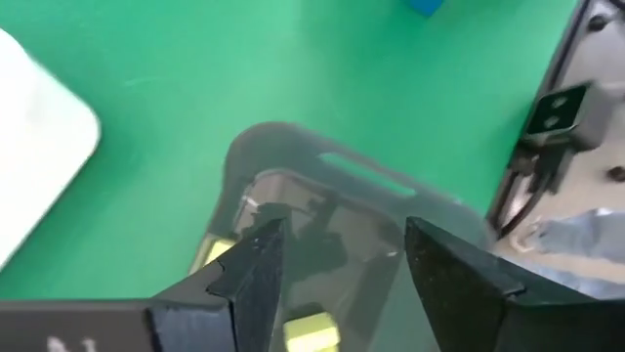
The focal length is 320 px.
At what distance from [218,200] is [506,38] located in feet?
0.902

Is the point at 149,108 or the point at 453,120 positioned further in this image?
the point at 453,120

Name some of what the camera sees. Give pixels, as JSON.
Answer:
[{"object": "dark see-through bin", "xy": [322, 210]}]

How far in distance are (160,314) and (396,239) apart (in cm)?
21.6

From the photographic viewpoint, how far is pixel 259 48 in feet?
0.758

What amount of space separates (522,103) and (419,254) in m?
0.245

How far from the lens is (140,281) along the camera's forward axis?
0.663 feet

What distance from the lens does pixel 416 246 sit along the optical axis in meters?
0.094

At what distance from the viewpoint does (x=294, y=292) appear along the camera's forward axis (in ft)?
0.716

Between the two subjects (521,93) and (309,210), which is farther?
(521,93)

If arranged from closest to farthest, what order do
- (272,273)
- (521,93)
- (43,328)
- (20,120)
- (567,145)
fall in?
1. (43,328)
2. (272,273)
3. (20,120)
4. (567,145)
5. (521,93)

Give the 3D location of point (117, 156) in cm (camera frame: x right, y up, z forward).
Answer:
(-12.9, 1.5, 20.6)

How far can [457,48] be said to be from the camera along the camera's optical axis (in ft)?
0.857

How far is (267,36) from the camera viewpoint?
0.233 metres

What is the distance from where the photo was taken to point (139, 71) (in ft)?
0.701

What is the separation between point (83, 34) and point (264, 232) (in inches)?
8.48

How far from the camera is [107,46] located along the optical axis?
21.2cm

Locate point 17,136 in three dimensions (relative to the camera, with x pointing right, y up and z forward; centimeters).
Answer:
(-17.5, 2.5, 18.4)
